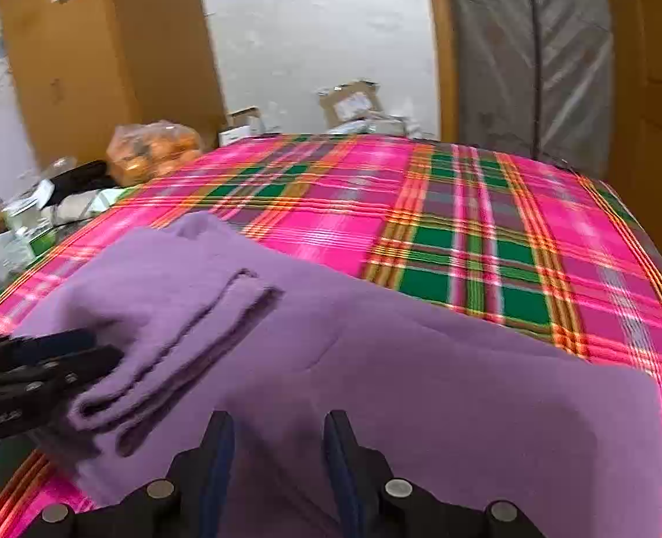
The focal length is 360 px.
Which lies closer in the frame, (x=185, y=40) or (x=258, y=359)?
(x=258, y=359)

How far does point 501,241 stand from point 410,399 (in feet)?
0.702

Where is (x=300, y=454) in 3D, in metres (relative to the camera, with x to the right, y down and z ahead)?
(-0.011, 0.076, 0.132)

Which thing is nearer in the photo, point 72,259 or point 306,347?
point 306,347

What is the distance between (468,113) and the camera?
1447 millimetres

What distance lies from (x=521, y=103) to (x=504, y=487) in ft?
5.579

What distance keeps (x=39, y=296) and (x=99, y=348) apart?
214 millimetres

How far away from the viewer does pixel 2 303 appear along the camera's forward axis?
28.7 centimetres

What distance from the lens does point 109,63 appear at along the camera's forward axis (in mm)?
912

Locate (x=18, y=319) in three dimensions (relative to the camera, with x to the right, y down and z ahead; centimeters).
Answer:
(-31.3, 3.8, 25.5)

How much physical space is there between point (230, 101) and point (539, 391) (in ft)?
5.619

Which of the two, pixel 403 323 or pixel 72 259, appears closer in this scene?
pixel 403 323

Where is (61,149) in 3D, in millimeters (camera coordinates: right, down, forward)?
(-1147, -596, 1189)

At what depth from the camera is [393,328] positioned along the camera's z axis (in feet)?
0.600

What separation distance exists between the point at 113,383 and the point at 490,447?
0.611 feet

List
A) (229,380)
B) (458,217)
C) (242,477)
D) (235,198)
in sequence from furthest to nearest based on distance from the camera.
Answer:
(235,198), (458,217), (229,380), (242,477)

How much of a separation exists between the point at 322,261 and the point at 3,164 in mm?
1807

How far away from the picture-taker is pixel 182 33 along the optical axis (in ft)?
3.786

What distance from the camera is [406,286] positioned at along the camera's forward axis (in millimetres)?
253

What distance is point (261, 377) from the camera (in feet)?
0.554

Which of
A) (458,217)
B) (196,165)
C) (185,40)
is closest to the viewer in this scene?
(458,217)

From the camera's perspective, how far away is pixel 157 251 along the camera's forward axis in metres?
0.270

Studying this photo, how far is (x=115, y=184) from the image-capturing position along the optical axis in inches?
36.82
